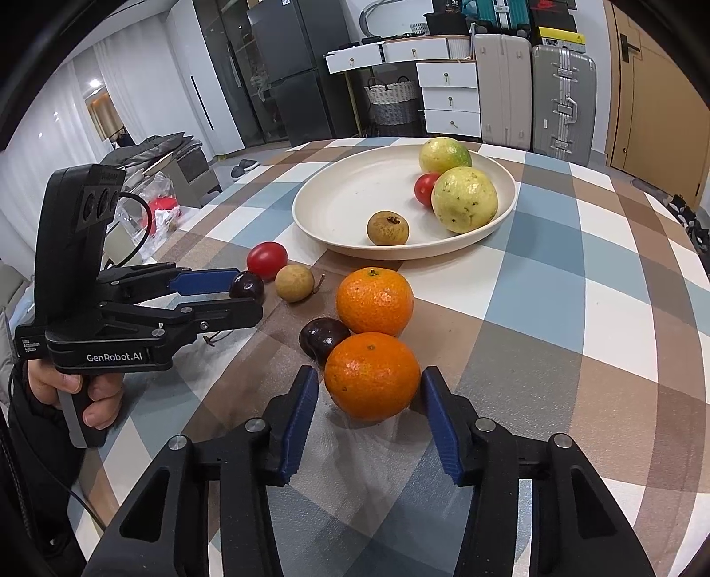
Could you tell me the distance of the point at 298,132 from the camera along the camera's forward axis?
1.921 meters

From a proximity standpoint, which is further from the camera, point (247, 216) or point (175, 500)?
point (247, 216)

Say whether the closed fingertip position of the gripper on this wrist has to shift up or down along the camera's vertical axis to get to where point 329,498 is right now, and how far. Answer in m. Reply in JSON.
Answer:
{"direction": "down", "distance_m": 0.055}

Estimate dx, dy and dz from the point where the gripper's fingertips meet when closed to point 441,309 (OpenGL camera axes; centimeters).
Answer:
(4.3, 3.5, -3.4)

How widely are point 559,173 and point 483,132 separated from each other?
4.623 ft

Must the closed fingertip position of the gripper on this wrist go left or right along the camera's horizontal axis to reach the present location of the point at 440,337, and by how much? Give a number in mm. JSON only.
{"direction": "right", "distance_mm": 40}

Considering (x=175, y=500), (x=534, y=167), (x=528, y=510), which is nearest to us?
(x=175, y=500)

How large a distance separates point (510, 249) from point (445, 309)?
0.257 ft

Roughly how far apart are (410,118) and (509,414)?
6.479ft

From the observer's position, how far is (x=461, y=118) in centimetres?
128.7

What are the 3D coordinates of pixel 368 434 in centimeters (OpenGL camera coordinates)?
(0.0, -6.3, -12.4)

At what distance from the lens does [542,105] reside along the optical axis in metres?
0.902

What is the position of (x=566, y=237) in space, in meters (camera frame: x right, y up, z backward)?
(0.168, 0.059, -0.181)

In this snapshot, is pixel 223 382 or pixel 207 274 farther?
pixel 207 274

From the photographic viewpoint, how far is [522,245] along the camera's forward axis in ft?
0.605

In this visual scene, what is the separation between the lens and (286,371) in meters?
0.156

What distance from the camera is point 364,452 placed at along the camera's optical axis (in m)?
0.119

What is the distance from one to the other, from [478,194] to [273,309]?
0.543ft

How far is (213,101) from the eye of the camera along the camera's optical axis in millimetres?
2041

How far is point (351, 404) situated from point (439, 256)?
128mm

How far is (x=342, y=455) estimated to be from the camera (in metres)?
0.119

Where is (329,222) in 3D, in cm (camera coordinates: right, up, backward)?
(-3.6, 7.8, -24.2)

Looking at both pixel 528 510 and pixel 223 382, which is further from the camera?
pixel 223 382

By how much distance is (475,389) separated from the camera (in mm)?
128

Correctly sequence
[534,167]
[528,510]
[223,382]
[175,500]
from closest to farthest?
[175,500] < [528,510] < [223,382] < [534,167]

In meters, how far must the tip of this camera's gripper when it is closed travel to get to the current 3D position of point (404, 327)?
0.044

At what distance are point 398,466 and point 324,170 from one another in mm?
284
